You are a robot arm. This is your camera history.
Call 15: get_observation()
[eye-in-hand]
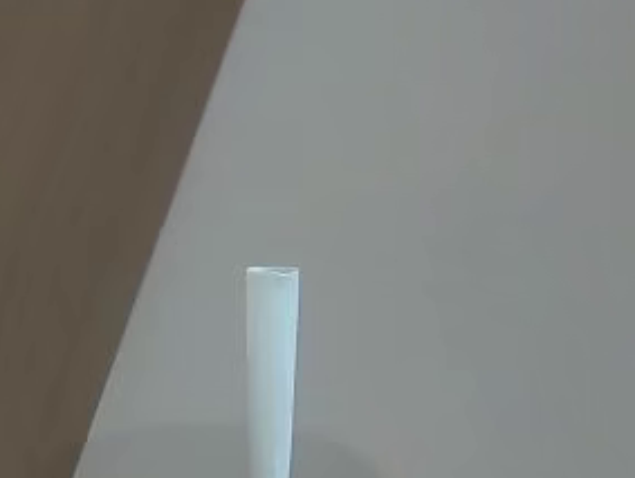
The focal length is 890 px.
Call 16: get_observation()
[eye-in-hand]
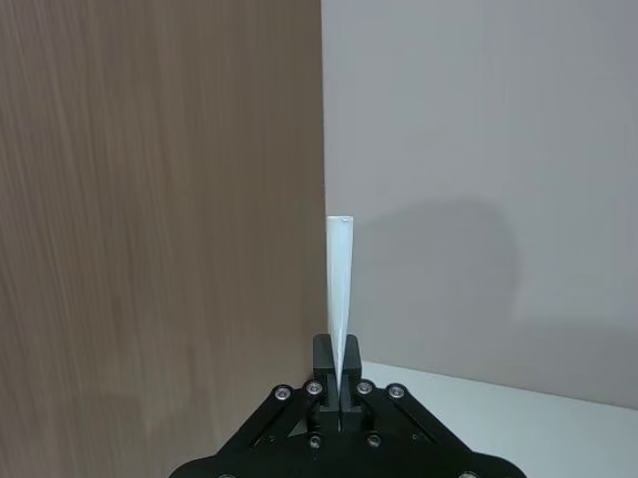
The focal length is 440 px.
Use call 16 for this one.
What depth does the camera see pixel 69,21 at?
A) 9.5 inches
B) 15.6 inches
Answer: A
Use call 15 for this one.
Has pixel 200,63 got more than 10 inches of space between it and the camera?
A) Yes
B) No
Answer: A
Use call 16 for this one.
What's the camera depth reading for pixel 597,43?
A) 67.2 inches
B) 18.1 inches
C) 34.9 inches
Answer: B
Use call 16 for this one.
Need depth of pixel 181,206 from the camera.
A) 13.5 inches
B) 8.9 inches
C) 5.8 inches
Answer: A
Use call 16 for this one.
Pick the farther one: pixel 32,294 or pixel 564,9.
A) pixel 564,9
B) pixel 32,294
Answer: A
